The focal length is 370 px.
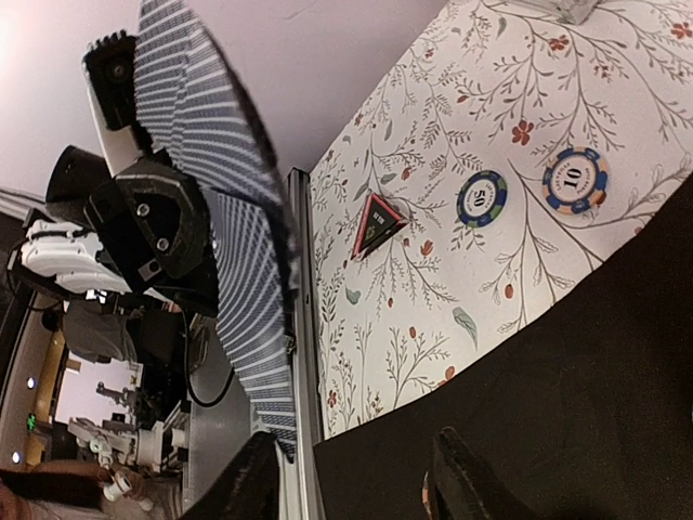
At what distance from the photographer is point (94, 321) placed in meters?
2.165

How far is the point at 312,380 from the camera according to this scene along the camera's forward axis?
13.26 inches

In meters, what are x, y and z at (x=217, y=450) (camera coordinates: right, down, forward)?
(-0.208, 0.303, 0.505)

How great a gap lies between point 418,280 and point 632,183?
0.155 m

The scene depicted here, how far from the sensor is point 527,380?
0.526 ft

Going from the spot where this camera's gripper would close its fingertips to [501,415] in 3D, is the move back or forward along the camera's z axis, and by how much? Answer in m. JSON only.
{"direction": "forward", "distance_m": 0.073}

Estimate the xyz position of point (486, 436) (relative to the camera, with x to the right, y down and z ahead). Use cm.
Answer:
(7.2, 9.3, 16.8)

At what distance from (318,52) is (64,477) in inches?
47.71

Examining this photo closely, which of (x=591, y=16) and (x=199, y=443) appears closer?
(x=591, y=16)

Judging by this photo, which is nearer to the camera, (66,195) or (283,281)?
(283,281)

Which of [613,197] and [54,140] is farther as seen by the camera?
[54,140]

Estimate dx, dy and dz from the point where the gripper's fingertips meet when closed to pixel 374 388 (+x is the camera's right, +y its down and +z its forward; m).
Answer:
(0.017, 0.043, 0.166)

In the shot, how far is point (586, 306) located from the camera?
0.480 feet

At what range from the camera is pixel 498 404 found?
0.556 feet

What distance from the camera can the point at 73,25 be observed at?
32.6 cm

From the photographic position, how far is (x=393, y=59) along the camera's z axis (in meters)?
0.439

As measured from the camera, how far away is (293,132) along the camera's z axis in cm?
51.6

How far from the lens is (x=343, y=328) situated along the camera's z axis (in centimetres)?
31.7

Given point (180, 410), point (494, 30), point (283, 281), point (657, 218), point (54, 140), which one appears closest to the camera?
point (283, 281)

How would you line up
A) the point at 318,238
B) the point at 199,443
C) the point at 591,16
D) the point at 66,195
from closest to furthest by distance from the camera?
the point at 591,16
the point at 66,195
the point at 318,238
the point at 199,443

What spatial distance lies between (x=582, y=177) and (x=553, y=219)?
0.028 meters

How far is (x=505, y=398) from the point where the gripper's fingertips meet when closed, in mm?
110

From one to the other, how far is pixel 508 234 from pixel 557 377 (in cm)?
8.7

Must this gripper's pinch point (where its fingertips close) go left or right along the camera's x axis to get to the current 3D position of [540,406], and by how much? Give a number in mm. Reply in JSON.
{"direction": "right", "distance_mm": 90}

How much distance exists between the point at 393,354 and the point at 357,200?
0.555ft

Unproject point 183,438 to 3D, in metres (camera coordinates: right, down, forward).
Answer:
(-0.390, 0.424, 0.742)

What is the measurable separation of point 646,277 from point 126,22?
567mm
